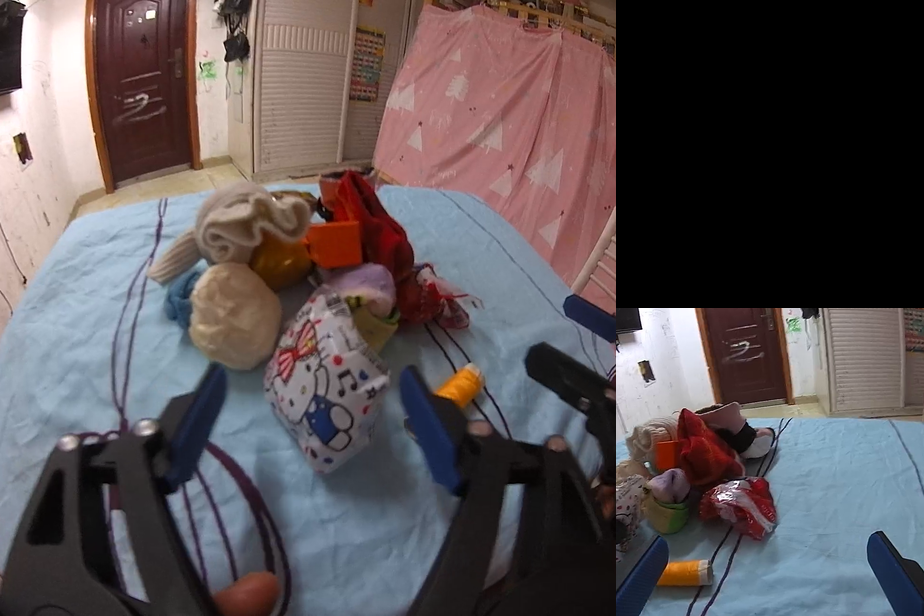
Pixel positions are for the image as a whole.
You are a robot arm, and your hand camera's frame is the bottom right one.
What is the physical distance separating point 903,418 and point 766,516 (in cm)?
234.3

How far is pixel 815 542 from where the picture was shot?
17.0cm

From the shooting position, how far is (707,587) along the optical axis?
0.141m

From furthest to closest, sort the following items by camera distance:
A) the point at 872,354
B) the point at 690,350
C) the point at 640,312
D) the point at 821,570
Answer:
the point at 690,350 → the point at 872,354 → the point at 640,312 → the point at 821,570

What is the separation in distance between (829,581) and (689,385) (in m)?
2.815

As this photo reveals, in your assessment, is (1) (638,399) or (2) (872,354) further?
(2) (872,354)

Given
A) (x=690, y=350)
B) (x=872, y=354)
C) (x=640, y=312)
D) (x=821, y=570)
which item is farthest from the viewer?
(x=690, y=350)

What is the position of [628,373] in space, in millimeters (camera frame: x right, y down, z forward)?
(-1012, -644, 1432)

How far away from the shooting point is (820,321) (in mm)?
1746

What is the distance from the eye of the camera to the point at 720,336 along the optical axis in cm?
234.7

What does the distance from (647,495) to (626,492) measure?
0.020 metres

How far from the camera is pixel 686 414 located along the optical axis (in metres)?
0.204

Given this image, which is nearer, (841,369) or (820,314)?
(820,314)

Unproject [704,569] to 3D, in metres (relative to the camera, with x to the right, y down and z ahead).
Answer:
(-0.042, 0.069, 0.141)

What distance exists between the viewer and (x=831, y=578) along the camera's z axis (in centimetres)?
13.8

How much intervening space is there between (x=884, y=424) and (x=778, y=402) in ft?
8.260

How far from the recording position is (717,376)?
8.439 feet

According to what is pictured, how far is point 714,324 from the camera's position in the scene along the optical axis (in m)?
2.265

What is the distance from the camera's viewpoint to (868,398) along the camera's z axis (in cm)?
208.8

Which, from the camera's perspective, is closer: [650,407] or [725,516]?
[725,516]

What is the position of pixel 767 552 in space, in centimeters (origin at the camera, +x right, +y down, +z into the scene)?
(-0.2, 6.6, 16.6)

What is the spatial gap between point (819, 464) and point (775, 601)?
6.38 inches

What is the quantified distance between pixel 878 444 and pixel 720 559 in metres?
0.227
